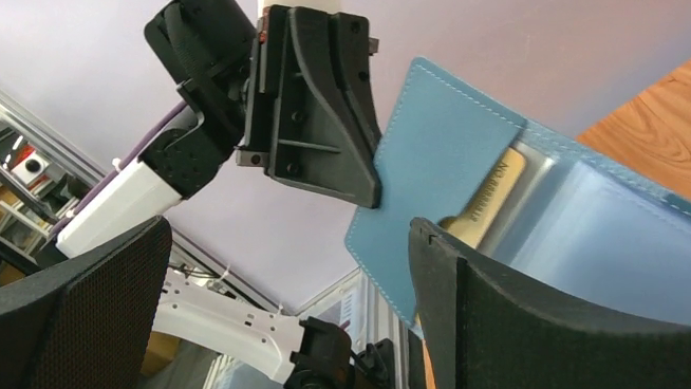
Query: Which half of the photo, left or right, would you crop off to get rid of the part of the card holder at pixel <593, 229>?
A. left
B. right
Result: B
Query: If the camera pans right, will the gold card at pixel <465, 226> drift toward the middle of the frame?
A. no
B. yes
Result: B
